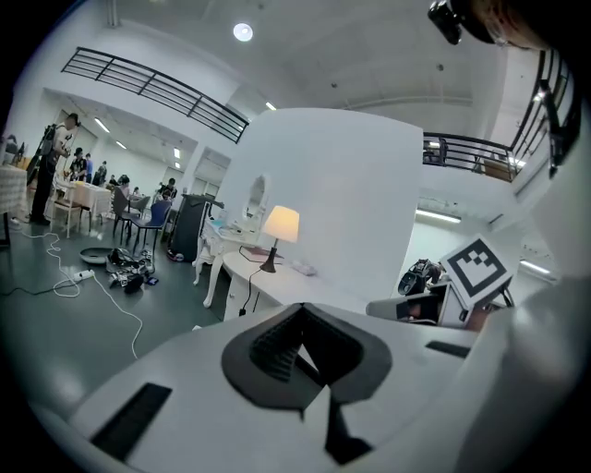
In this picture, how far from the camera is point (299,200), in metres?

1.27 metres

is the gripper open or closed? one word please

closed

Tell me the distance from the viewpoint to point (250,178). Give it in metres.

2.05 metres

Find out if point (308,259) is farther than 3 metres from the camera
True or false?

False

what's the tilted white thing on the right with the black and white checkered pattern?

it's a box-like block with a square fiducial marker on it.

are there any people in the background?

yes, over on the left

Looking at this photo, is point (258,120) farther from the camera than the lamp at (280,227)? True or false?

True

